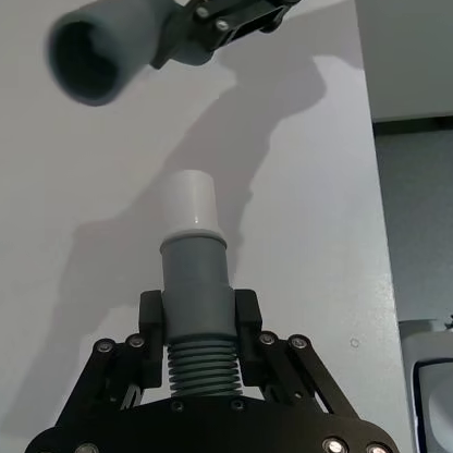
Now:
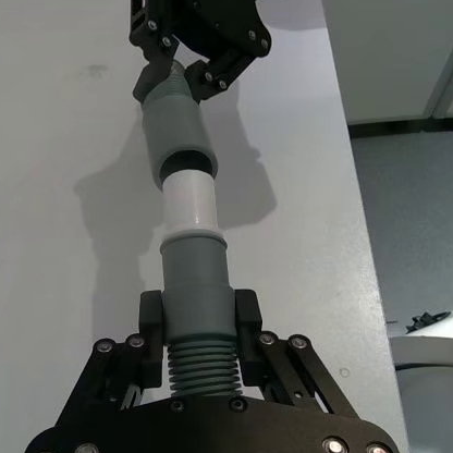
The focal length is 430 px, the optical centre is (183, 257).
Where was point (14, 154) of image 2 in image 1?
[72, 150]
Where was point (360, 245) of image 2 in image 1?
[378, 234]
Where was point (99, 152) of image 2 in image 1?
[146, 150]
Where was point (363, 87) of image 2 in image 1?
[409, 82]
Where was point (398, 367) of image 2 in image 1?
[427, 362]
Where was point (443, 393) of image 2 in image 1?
out of view
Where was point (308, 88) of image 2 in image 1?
[338, 90]
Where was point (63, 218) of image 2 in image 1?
[114, 207]
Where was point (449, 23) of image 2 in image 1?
out of view
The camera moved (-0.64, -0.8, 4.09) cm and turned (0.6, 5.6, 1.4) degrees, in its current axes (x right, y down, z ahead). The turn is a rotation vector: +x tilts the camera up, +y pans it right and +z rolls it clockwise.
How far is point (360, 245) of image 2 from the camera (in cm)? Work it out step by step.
Match in image 1: (378, 234)
Lens distortion: small
Without the rotation = (378, 234) rotated by (-0.6, -5.6, -1.4) degrees = (329, 235)
Parallax in x = 329 - 360 = -31 px
Pixels from centre = 329 - 183 = 146 px
Depth = (focal length × move right - pixels from centre × move ahead) / parallax = (430 × (-0.64) - 146 × 4.09) / (-31) = (-275.2 - 597.14) / (-31) = -872.34 / (-31) = 28.1 cm
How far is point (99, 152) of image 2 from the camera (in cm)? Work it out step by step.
Match in image 1: (146, 150)
Lens distortion: small
Without the rotation = (146, 150) rotated by (-0.6, -5.6, -1.4) degrees = (101, 155)
Parallax in y = 155 - 152 = 3 px, too small to triangulate
Depth ≈ 34.2 cm
